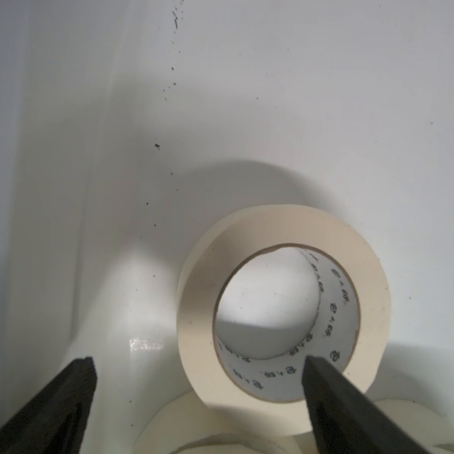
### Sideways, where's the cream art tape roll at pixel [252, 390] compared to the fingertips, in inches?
Right: 1.2 inches.

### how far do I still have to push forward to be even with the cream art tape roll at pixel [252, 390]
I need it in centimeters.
Approximately 2.5 centimeters.

